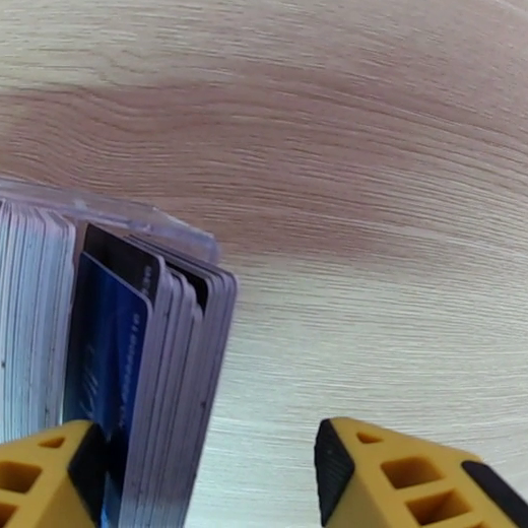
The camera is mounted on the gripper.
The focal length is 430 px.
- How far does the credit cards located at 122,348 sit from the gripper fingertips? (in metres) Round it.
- Distance from the claw tips to the credit cards located at 122,348 is estimated at 0.03 m.
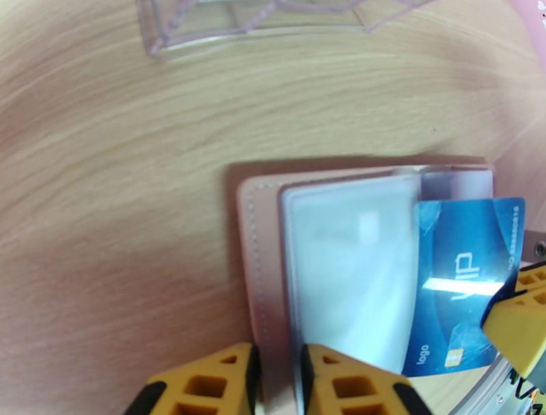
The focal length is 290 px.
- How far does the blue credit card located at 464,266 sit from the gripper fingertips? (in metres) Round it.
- Distance from the claw tips to the blue credit card located at 464,266 is estimated at 0.08 m.
